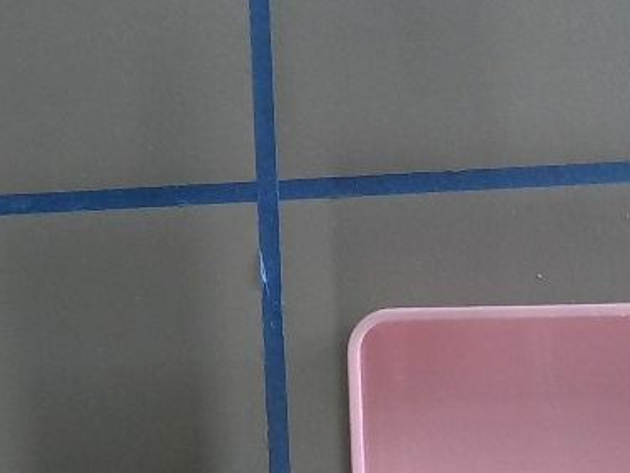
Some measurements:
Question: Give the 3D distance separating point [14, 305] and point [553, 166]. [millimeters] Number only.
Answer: 269

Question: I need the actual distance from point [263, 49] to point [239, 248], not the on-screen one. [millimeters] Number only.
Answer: 98

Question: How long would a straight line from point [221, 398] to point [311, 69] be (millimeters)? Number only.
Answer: 165

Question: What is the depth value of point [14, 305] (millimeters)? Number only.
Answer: 370

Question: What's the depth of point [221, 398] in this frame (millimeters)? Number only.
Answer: 369

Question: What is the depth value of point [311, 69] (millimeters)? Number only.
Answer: 375

